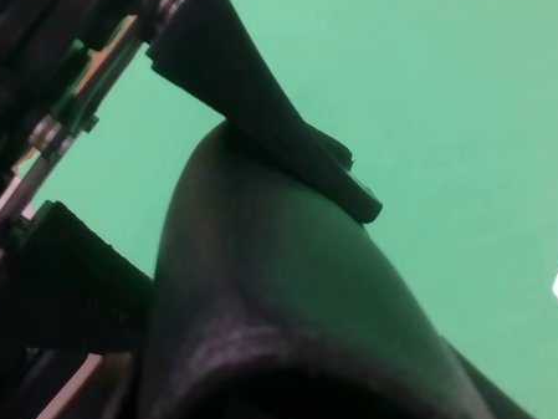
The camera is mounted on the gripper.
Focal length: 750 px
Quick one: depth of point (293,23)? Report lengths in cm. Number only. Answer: 58
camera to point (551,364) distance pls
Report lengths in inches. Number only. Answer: 14
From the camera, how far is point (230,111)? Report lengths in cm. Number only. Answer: 15
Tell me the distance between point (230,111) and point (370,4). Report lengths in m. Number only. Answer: 0.41
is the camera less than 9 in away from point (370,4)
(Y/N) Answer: N.
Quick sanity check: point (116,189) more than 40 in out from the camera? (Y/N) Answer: N.
